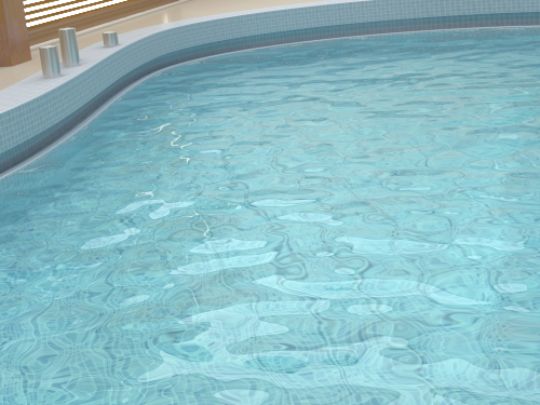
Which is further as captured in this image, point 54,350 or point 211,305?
point 211,305

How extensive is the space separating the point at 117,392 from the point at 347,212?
5.15 feet

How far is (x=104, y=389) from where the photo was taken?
2622mm

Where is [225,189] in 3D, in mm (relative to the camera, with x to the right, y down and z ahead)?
(-206, -60, 4393)

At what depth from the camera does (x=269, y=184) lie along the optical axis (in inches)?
174

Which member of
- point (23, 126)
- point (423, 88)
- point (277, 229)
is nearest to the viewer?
point (277, 229)

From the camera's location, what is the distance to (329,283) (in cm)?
320

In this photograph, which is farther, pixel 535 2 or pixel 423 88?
pixel 535 2

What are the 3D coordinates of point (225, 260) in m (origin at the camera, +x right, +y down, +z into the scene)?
(-0.16, 0.21, 3.49)

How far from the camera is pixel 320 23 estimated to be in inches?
352

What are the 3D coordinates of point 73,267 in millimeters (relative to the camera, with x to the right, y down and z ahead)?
(-730, 240, 3570)

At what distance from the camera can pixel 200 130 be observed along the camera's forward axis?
567 centimetres

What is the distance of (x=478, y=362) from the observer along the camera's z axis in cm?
259

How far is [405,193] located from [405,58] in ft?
11.9

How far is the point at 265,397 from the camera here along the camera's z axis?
8.21ft

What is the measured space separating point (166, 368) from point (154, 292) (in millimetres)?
588

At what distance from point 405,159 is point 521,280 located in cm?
160

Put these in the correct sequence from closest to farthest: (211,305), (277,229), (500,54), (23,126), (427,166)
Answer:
(211,305) → (277,229) → (427,166) → (23,126) → (500,54)

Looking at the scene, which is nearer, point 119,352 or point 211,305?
point 119,352

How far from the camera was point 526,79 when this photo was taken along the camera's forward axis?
6247 millimetres

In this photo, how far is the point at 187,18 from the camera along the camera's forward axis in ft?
31.5

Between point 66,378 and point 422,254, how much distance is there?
133 centimetres

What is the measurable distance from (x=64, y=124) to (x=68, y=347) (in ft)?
10.9
